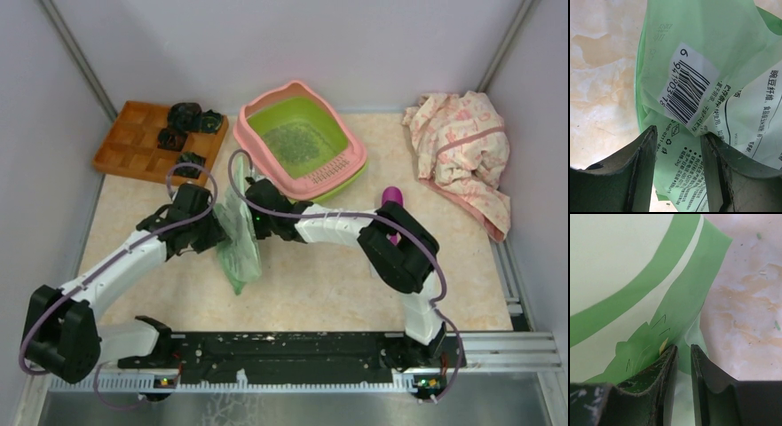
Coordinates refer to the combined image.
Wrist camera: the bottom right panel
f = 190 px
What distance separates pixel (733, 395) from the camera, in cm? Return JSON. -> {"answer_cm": 4.1}
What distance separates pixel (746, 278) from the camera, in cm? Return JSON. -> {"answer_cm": 15.8}
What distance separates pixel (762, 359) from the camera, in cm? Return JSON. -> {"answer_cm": 16.3}
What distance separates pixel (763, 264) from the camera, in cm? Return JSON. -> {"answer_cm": 14.7}
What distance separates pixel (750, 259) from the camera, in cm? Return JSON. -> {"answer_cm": 15.2}
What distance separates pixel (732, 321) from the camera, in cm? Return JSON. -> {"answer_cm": 17.4}
